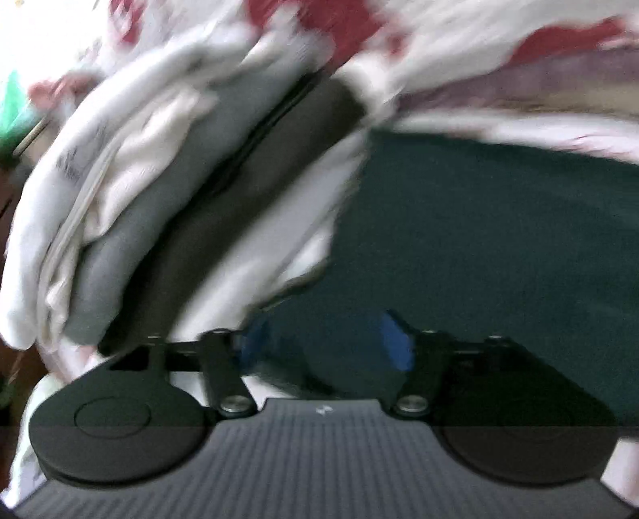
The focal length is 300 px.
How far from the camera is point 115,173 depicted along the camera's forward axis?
0.542ft

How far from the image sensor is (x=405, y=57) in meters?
0.299

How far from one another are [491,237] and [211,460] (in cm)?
22.6

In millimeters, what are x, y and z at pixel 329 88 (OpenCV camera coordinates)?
(10, -176, 275)

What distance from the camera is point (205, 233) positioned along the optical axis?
0.732 ft

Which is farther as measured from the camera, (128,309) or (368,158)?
(368,158)

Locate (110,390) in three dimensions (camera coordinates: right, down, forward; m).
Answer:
(-0.052, 0.033, 0.057)

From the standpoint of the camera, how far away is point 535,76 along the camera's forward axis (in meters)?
0.229

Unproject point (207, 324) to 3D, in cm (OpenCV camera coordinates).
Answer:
(-9.2, 5.4, 23.3)

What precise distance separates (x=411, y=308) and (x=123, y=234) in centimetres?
21.1

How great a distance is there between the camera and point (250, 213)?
240 millimetres

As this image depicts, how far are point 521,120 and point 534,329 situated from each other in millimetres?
250

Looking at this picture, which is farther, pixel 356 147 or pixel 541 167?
pixel 356 147

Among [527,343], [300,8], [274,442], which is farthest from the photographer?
[300,8]

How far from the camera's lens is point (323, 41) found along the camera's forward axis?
33.0cm

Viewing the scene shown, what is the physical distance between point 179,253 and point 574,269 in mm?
293

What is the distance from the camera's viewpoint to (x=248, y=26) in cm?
34.5

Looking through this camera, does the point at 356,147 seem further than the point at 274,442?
Yes

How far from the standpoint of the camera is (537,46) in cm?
19.6

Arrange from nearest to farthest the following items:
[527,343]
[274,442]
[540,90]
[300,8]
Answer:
[274,442] < [527,343] < [540,90] < [300,8]

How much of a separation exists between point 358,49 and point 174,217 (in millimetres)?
312

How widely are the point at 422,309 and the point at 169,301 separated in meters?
0.187

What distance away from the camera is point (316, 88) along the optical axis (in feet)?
0.902
